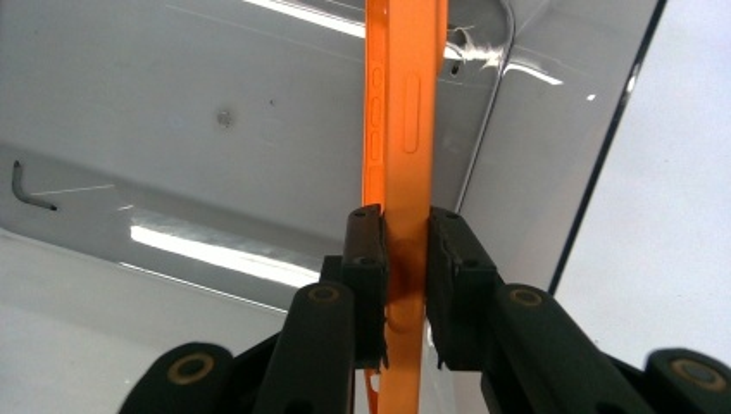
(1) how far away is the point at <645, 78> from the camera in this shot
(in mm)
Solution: The camera is 156 millimetres from the point at <645, 78>.
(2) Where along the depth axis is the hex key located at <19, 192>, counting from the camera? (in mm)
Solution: The camera is 181 millimetres from the hex key located at <19, 192>.
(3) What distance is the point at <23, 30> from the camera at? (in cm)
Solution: The camera is 16.9 centimetres from the point at <23, 30>.
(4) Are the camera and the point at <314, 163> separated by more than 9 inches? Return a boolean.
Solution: False
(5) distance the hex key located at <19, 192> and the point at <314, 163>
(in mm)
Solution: About 146 millimetres.
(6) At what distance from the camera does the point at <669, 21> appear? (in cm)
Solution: 15.3 centimetres from the camera.
